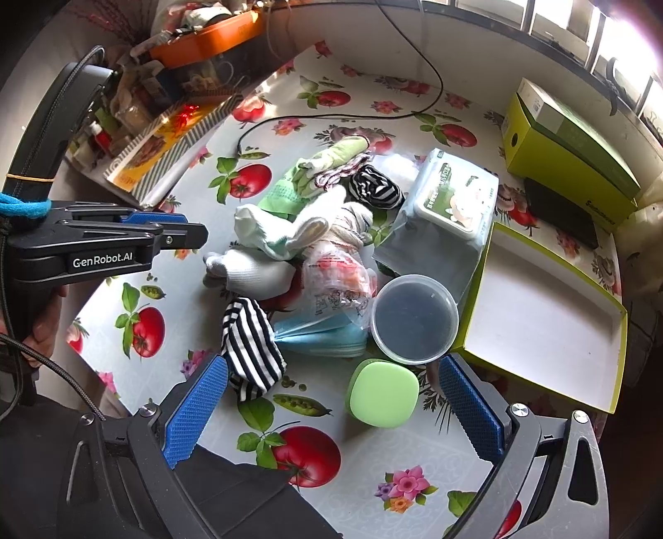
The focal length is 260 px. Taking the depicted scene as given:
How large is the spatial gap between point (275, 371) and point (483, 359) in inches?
7.40

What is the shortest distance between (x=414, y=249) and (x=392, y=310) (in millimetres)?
71

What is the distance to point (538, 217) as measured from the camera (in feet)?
0.90

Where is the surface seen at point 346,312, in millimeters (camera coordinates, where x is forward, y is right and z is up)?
(215, 13, -26)

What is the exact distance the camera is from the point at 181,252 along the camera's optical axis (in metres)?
0.30

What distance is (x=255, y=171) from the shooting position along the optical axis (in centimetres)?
34.3

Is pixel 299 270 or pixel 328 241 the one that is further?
pixel 299 270

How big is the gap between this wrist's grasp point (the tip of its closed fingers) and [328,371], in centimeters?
11.6

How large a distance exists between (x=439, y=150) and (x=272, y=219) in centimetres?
20.9

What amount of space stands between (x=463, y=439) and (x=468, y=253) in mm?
182

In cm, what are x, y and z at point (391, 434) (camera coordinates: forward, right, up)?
(20.6, 5.7, -14.4)

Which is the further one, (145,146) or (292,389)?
(145,146)

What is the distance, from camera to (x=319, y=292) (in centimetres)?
22.0

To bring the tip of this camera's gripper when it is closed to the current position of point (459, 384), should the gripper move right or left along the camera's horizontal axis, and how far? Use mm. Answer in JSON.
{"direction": "right", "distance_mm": 52}

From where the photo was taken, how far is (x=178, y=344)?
0.26 metres

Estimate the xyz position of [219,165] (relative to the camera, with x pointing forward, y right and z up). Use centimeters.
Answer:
(36.2, -18.5, 19.3)

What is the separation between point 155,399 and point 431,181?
1.311ft

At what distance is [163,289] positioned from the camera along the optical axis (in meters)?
0.29

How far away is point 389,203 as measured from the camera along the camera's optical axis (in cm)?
28.3

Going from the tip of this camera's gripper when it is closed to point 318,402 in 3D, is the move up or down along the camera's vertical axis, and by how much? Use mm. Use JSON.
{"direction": "down", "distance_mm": 78}

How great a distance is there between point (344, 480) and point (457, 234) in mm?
254

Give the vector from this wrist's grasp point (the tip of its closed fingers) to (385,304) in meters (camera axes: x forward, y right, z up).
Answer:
(0.064, 0.041, 0.019)

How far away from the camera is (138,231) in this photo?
104 mm

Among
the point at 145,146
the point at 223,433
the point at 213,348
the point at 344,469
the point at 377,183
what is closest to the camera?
the point at 344,469

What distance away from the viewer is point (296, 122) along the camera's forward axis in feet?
1.26

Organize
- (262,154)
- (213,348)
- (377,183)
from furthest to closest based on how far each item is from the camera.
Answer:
(262,154), (377,183), (213,348)
